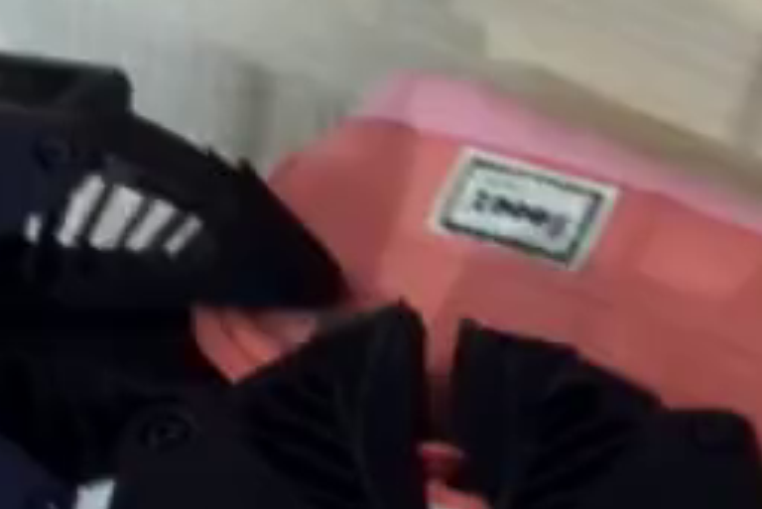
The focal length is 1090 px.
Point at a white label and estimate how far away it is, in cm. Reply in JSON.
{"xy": [519, 206], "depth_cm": 23.0}
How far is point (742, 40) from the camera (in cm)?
24.2
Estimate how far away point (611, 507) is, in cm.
12.7
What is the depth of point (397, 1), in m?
0.29
